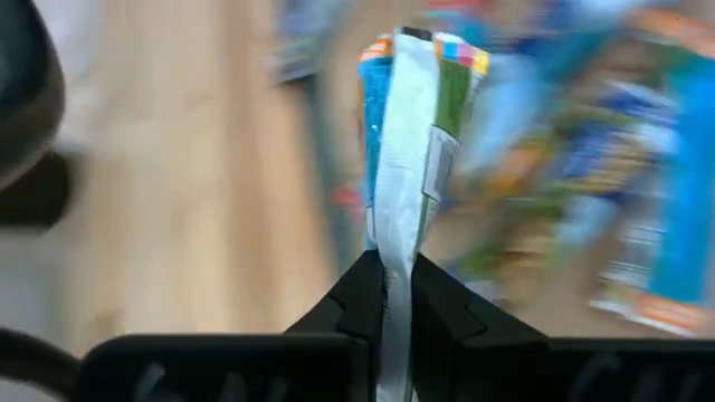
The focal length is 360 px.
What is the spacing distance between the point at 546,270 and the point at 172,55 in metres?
0.316

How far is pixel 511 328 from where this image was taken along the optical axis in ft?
0.200

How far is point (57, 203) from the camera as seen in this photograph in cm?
29.0

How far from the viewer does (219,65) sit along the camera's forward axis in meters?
0.278

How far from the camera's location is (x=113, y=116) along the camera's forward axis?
0.991 ft

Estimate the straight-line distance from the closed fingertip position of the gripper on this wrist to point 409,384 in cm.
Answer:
3.5

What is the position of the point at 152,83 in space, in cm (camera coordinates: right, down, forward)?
(-17.1, -10.1, 29.6)

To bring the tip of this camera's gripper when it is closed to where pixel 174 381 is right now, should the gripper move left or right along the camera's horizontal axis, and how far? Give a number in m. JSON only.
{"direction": "left", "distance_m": 0.029}

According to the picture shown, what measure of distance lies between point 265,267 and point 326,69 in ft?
0.455

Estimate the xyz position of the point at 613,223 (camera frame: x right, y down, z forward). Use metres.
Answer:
(0.122, 0.009, 0.173)

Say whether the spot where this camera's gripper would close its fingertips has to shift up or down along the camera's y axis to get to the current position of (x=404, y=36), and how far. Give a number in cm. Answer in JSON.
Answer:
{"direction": "up", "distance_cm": 6.8}

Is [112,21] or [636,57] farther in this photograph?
[112,21]

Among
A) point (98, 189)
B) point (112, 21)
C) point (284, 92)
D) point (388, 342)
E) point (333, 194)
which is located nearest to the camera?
point (388, 342)

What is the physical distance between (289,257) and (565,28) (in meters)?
0.195

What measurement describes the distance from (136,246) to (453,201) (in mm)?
228

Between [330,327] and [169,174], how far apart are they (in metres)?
0.254

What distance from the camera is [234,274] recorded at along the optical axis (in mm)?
236

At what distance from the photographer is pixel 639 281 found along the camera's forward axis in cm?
16.2

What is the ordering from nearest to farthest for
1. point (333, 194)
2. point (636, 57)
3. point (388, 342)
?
point (388, 342) → point (636, 57) → point (333, 194)

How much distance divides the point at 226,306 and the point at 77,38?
306mm

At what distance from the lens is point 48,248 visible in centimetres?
29.3

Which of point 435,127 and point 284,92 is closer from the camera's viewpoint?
point 435,127

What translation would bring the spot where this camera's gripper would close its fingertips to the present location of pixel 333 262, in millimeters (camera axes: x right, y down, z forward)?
(-26, 16, 108)

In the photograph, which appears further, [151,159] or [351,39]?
[151,159]

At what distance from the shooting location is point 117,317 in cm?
25.7

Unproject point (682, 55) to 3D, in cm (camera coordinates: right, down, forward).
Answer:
(14.4, -6.7, 16.0)

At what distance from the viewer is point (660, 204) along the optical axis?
15.5 centimetres
